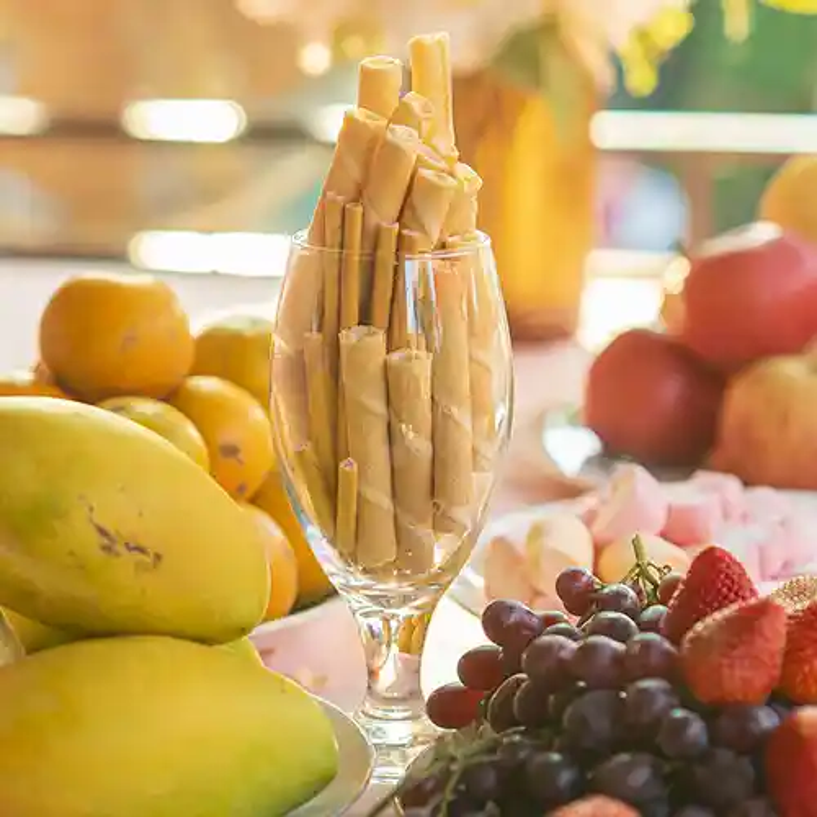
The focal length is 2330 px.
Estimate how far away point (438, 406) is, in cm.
74.8
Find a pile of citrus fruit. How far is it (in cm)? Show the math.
Location: (180, 397)
Opposite edges: (69, 280), (330, 587)
Size in pixels = √((330 - 69)² + (587 - 280)²) = 403 px
Real size ≈ 15.7 cm
Distance = focal length × real size / size in pixels = 2330 × 15.7 / 403 = 90.8 cm
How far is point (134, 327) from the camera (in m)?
0.900
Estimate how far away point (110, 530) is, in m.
0.670
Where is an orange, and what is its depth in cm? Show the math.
Location: (116, 337)
Opposite edges: (40, 327), (193, 345)
Size in pixels = √((193 - 40)² + (345 - 327)²) = 154 px
Real size ≈ 6.0 cm
Distance = focal length × real size / size in pixels = 2330 × 6.0 / 154 = 90.8 cm
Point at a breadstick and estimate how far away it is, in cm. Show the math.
Location: (451, 407)
Opposite edges: (451, 263), (451, 531)
Size in pixels = 531 - 263 = 268 px
Real size ≈ 8.6 cm
Distance = focal length × real size / size in pixels = 2330 × 8.6 / 268 = 74.8 cm
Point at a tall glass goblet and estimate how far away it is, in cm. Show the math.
Location: (394, 445)
Opposite edges: (389, 254), (394, 773)
Size in pixels = √((394 - 389)² + (773 - 254)²) = 519 px
Real size ≈ 16.8 cm
Distance = focal length × real size / size in pixels = 2330 × 16.8 / 519 = 75.4 cm
